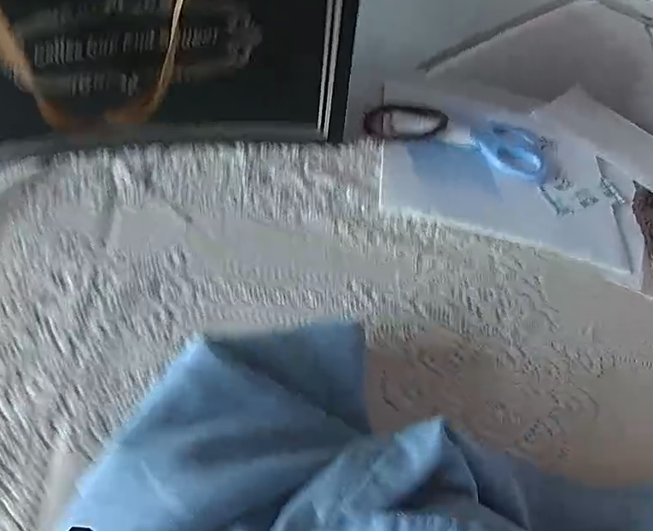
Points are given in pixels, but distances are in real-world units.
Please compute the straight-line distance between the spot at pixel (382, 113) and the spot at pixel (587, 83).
35.3 cm
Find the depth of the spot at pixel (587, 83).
58.0 cm
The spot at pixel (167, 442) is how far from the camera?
19.4 cm
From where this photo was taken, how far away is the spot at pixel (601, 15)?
51.0 cm
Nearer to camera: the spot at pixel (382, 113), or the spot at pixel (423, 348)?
the spot at pixel (423, 348)
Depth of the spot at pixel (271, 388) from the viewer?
21.7 cm
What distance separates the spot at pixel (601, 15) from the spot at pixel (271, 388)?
58.3 cm
